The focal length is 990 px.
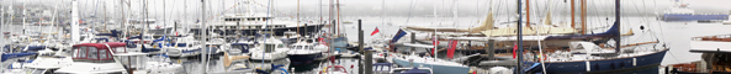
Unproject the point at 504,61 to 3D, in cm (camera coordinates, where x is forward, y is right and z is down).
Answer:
(3778, 527, 91)

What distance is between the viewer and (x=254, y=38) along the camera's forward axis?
59.4 m

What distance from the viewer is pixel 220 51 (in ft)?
163

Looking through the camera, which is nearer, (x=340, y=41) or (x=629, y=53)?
(x=629, y=53)

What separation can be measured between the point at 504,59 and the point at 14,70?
59.6ft

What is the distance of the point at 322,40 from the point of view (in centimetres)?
5383

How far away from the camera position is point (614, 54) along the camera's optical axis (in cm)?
3463

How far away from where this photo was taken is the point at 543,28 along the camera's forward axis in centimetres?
4578

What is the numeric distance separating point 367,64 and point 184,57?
25.5 metres

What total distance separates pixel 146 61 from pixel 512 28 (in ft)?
80.5

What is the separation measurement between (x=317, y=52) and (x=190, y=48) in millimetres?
7203

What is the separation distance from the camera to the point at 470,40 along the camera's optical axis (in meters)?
44.3

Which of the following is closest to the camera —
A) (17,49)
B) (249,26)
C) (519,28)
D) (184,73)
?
(519,28)

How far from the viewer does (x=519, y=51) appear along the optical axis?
21.9 m

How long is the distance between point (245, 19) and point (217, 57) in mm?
28156

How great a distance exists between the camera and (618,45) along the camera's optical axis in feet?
114

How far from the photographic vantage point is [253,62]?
4172 cm

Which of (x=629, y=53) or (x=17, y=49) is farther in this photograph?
(x=17, y=49)

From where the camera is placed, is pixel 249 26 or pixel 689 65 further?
pixel 249 26

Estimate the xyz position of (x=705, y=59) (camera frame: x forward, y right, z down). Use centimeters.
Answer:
(2539, 856, 57)

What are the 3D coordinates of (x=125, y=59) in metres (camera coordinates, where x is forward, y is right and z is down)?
(26.85, -6.61, 0.63)

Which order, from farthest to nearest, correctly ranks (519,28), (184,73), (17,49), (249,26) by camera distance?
1. (249,26)
2. (17,49)
3. (184,73)
4. (519,28)

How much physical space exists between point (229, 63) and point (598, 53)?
12.6 meters
